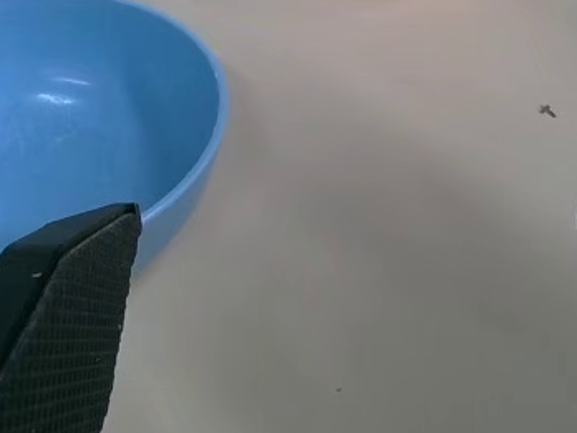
**Next: depth of pixel column 82, row 85 minus depth of pixel column 103, row 311. [cm]**
Roughly 18.7 cm farther from the camera.

**Could you estimate how far pixel column 155, row 126 is from the camera (cm)?**
The camera is 26.1 cm from pixel column 155, row 126.

**Estimate how far from the lens pixel column 138, row 24 is. [cm]**
Somewhere near 25.6 cm.

**For pixel column 529, row 113 and pixel column 14, row 352, how much farther from the camera is the first (cm)?**
Around 25.5 cm, I think.

**Estimate the true distance between pixel column 103, row 311 and pixel column 70, row 369. [cm]**
About 1.3 cm apart.

**Pixel column 70, row 369: more than 10 cm from the lens or not? Return a boolean.**
False

**How far do you reckon pixel column 14, row 352 is from pixel column 529, row 113 (cm)?**
The distance is about 30.1 cm.

